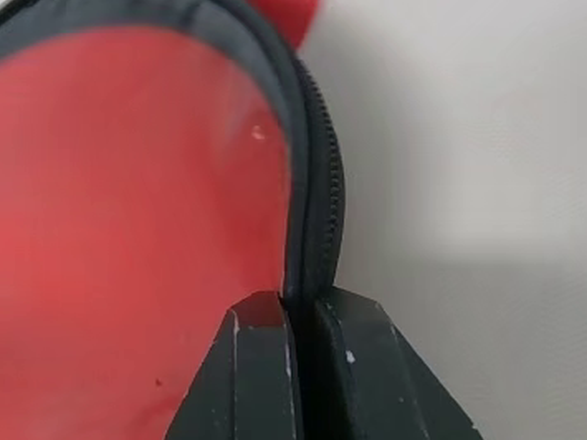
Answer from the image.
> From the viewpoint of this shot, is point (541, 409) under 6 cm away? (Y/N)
N
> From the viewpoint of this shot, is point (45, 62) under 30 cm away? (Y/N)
Y
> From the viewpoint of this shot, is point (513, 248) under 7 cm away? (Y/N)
N
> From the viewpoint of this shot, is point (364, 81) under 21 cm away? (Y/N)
Y
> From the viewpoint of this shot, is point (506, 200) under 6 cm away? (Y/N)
N
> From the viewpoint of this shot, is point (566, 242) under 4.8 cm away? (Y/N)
N
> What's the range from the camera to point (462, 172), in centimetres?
12.3 cm
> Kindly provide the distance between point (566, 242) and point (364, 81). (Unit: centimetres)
5.1 cm
